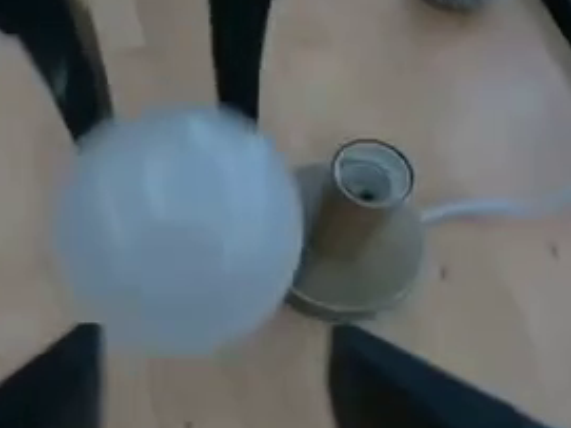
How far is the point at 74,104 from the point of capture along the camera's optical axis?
191mm

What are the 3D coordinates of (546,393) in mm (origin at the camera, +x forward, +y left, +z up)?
(401, -138, -98)

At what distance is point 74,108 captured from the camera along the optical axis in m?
0.191

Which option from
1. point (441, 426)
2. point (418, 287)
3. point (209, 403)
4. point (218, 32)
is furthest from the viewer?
point (418, 287)

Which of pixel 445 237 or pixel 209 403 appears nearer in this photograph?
pixel 209 403

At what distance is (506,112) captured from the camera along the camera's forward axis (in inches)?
19.69

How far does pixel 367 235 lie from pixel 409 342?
66 mm

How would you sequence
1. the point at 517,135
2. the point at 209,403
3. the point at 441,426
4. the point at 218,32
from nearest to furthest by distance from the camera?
the point at 441,426 < the point at 218,32 < the point at 209,403 < the point at 517,135

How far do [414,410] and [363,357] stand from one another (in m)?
0.015

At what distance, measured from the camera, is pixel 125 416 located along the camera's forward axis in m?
0.349

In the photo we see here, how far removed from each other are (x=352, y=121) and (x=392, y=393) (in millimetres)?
400

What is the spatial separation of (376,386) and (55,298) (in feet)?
1.048

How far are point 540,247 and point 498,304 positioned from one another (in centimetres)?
5.1

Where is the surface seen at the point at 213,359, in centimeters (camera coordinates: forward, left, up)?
(37.5, 4.0, -8.0)

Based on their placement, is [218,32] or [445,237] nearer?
[218,32]

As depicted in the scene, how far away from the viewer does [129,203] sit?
143 millimetres

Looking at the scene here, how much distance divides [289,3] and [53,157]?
8.51 inches

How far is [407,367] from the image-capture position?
0.091 metres

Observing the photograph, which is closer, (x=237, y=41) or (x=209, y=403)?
(x=237, y=41)

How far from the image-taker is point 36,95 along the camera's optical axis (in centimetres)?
44.0

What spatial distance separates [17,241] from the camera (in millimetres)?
386

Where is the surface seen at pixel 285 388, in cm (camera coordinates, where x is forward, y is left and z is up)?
(37.4, 0.1, -9.5)

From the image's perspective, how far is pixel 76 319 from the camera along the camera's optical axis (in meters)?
0.371
